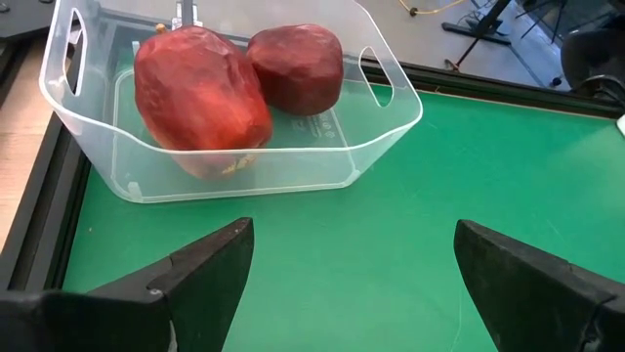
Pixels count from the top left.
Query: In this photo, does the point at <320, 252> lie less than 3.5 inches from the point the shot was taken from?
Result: no
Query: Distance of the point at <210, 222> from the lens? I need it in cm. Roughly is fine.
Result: around 20 centimetres
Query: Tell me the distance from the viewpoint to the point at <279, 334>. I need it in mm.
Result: around 179 millimetres
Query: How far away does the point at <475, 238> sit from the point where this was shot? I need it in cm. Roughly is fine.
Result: around 9 centimetres
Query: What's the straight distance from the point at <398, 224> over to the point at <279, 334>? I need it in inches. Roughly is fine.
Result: around 5 inches
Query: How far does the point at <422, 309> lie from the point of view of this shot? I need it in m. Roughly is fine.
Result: around 0.22 metres
